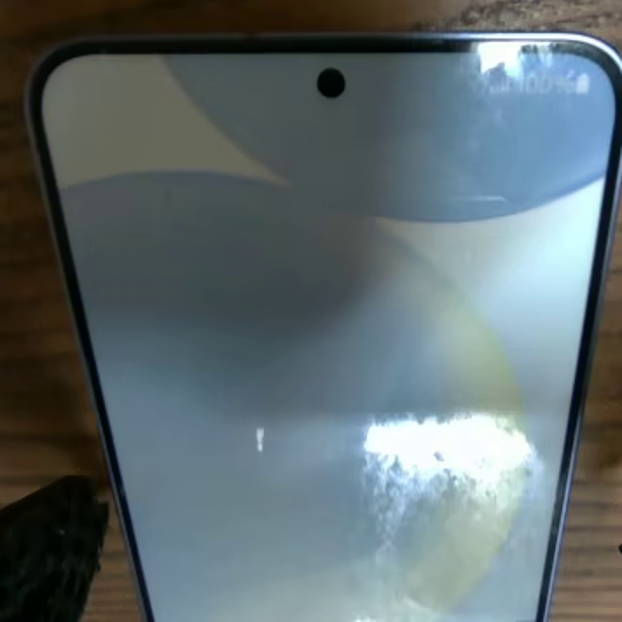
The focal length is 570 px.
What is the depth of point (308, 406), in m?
0.089
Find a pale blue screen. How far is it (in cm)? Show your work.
Position in the image: (343, 341)
Edge pixels: (77, 327), (596, 327)
Span in the image = 596 - 77 = 519 px
Real span ~ 7.8 cm
Depth = focal length * real span / span in the image = 570 * 7.8 / 519 = 8.6 cm
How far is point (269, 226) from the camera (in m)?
0.078
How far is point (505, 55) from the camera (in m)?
0.070
